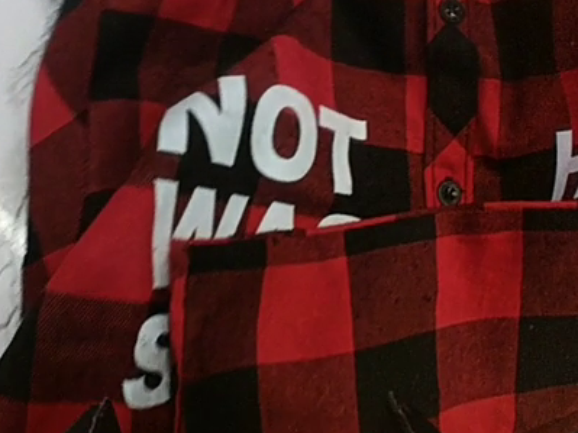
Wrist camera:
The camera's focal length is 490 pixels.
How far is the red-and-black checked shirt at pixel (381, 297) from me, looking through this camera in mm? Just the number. 196
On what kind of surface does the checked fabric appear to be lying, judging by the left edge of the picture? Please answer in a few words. A white surface
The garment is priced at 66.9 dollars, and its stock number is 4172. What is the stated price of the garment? The garment is priced at 66.9 dollars.
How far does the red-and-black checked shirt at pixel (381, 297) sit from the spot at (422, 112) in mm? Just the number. 93
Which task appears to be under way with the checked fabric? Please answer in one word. Folding
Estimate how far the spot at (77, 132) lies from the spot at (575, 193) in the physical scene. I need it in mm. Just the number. 208
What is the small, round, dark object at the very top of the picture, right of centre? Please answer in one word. Button
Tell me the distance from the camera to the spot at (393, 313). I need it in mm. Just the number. 196
